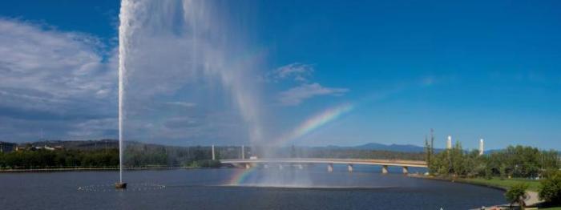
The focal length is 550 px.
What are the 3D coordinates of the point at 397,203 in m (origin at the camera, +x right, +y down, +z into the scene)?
(11.91, 10.11, 56.66)

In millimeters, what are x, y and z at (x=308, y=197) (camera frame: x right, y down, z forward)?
(3175, 10330, 61906)

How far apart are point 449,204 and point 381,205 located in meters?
7.86

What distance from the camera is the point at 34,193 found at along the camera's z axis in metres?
66.1

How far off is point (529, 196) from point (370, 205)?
1672 cm

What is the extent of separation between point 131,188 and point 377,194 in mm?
32492

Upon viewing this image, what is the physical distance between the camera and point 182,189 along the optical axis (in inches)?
2916

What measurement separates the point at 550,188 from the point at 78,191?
5366 cm

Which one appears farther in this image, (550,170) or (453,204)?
(550,170)

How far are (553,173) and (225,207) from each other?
31.7 meters

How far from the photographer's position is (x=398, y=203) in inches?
2266

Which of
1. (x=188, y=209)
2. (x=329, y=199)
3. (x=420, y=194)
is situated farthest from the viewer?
(x=420, y=194)

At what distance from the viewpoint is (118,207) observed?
166 feet

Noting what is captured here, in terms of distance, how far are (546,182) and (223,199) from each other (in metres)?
31.5

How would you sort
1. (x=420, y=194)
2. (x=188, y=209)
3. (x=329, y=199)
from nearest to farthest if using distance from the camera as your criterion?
(x=188, y=209)
(x=329, y=199)
(x=420, y=194)

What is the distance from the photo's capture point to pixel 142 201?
56656mm

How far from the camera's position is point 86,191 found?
68.5 m

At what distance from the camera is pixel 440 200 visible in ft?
202

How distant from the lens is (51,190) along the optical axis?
7119 centimetres

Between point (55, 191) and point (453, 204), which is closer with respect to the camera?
point (453, 204)

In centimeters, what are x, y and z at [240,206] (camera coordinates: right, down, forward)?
(-384, 961, 5259)

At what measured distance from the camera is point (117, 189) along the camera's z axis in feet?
235
